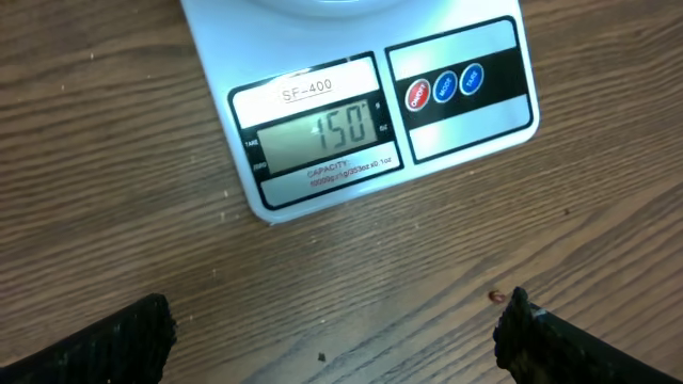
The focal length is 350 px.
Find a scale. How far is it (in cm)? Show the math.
Location: (374, 91)
Edge pixels: (219, 115), (521, 17)
Apparent size = √((521 − 219)² + (115 − 17)²) = 318 px
Real size ≈ 15.1 cm
Distance from the camera = focal length × real size / apparent size = 350 × 15.1 / 318 = 16.6 cm
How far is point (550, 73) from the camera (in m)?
0.194
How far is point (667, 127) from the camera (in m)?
0.206
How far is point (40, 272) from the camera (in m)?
0.156
